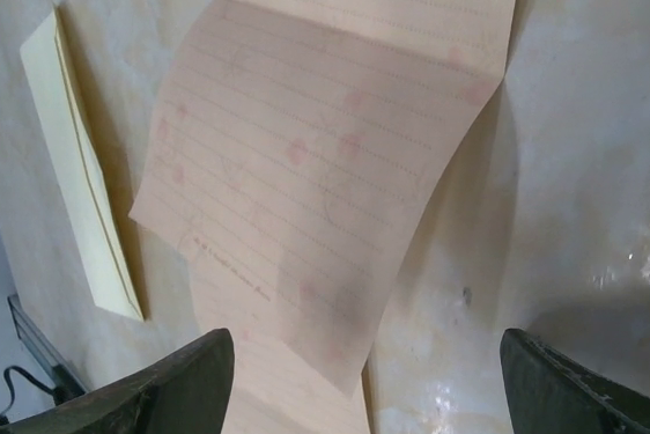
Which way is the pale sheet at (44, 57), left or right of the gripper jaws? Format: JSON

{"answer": "left"}

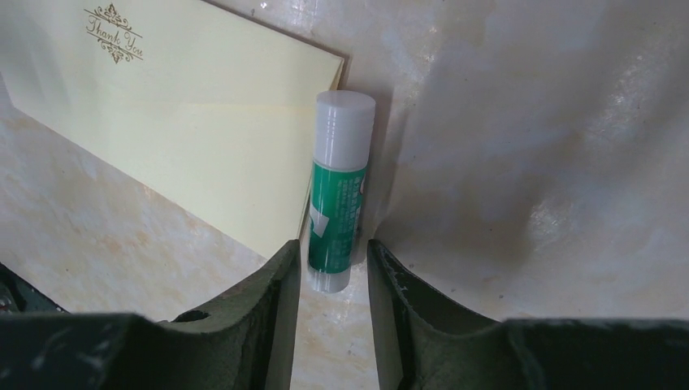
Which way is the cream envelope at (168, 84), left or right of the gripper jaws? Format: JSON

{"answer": "left"}

